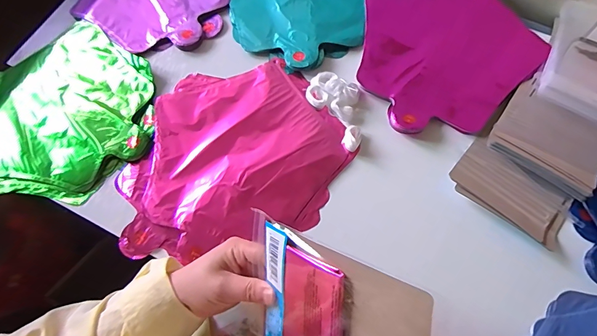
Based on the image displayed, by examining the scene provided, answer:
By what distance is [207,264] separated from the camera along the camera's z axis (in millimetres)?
342

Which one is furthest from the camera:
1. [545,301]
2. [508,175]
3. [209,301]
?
[508,175]

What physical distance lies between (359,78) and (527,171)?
226 mm

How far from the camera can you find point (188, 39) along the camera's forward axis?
1.675ft

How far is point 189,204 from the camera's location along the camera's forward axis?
0.425 metres

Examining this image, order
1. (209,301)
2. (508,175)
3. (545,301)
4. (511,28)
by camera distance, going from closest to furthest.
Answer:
(209,301) → (545,301) → (508,175) → (511,28)

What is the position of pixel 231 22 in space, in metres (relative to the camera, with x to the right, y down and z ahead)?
(-0.095, -0.208, 0.529)

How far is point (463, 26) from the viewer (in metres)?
0.497

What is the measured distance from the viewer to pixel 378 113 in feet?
1.530

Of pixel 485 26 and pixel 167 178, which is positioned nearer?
pixel 167 178

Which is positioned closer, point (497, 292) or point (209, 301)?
point (209, 301)

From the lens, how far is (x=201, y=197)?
1.405ft

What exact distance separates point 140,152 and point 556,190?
1.611ft

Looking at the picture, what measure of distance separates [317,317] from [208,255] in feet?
0.420

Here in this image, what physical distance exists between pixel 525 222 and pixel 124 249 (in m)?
0.441

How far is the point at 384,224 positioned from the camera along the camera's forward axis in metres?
0.421

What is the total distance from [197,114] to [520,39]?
16.92 inches

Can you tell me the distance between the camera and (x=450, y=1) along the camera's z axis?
51.9cm

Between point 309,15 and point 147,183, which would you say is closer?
point 147,183

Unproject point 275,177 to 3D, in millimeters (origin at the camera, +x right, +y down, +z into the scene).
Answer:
(-27, 11, 433)

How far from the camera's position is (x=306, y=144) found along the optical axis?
1.468ft

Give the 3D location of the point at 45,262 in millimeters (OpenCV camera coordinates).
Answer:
(-629, 235, 920)

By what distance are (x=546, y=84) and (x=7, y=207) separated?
1.119 m
